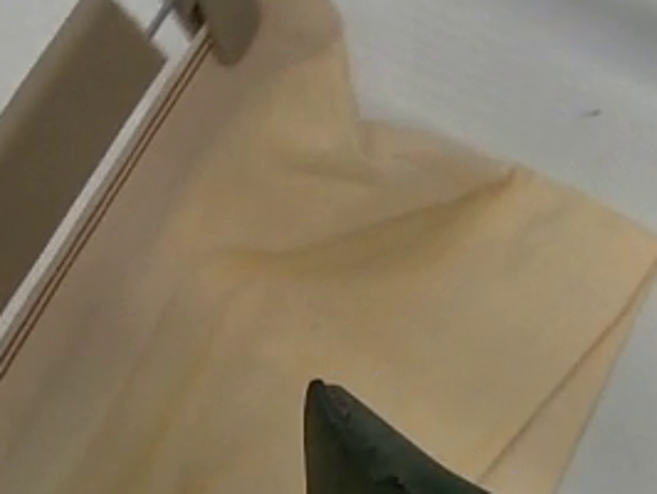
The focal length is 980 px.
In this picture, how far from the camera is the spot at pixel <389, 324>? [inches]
That's 14.1 inches.
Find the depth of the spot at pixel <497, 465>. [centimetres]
Somewhere near 33.8 centimetres.
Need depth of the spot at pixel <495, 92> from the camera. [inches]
About 14.8 inches from the camera.
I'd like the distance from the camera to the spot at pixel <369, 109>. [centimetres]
It's roughly 38.1 centimetres from the lens.
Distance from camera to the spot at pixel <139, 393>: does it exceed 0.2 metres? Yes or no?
Yes
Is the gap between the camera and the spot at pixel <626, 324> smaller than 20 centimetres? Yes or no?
No
